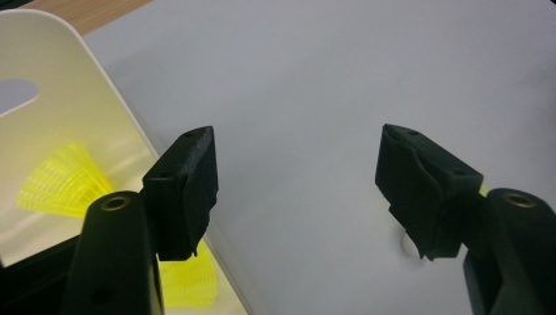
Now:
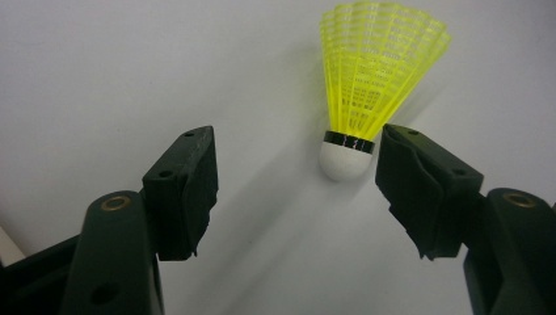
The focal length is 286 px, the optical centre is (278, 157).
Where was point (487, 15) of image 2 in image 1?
[514, 158]
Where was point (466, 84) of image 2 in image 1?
hidden
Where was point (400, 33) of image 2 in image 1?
hidden
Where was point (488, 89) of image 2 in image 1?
hidden
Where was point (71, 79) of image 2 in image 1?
[261, 173]
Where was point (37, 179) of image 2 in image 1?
[241, 230]
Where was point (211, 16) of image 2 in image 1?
[341, 143]
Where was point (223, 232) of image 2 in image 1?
[341, 278]
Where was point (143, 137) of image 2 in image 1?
[299, 213]
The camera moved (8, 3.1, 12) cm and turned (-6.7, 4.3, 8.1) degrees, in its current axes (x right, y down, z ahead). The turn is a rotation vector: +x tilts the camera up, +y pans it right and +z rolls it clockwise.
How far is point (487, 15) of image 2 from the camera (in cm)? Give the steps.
In image 1: (514, 158)
Lens distortion: small
Corrected for the turn = (514, 158) rotated by (6.7, -4.3, -8.1) degrees = (478, 95)
Parallax in y = 95 - 15 = 80 px
Pixels from centre = 95 - 157 = -62 px
Depth = (focal length · move down - pixels from centre · move ahead) / parallax = (286 · 3.1 - (-62) · 12) / 80 = (886.6 - (-744)) / 80 = 1630.6 / 80 = 20.4 cm
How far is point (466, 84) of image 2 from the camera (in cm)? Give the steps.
In image 1: hidden, so can't triangulate
Depth ≈ 18.8 cm
